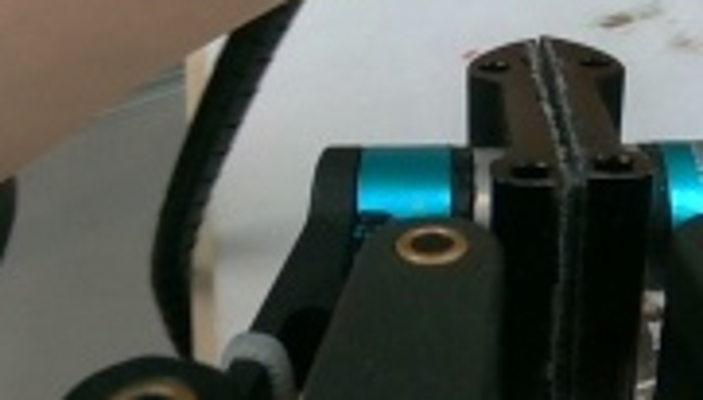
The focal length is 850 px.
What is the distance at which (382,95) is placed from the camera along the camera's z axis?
44.0 centimetres

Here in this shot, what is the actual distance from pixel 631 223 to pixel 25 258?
5.302 ft

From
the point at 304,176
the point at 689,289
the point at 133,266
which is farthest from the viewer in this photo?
the point at 133,266

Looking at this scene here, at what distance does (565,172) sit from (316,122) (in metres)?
0.35

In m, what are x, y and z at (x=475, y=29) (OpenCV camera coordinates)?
(0.070, -0.095, 0.461)

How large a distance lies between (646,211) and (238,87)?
243 millimetres

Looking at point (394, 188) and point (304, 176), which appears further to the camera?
point (304, 176)

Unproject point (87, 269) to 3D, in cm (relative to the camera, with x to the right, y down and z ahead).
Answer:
(-43.9, 11.6, 151.2)

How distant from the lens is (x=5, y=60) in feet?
0.75

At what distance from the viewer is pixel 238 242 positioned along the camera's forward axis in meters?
0.39

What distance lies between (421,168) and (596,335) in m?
0.03

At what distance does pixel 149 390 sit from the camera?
0.07 m

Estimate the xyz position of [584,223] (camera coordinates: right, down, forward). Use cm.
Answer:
(2.5, 0.3, 8.8)

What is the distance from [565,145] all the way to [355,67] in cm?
37.7

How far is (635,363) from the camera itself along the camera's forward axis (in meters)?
0.09

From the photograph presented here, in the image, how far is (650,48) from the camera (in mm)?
402

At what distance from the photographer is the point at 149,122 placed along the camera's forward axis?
1830 millimetres

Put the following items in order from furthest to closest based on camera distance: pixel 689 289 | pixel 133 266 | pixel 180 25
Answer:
pixel 133 266
pixel 180 25
pixel 689 289

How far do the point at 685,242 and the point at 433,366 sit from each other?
0.03 meters

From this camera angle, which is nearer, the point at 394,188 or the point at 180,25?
the point at 394,188

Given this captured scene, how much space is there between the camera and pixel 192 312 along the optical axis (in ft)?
1.22

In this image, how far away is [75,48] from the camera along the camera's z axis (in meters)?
0.23

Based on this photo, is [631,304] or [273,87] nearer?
[631,304]
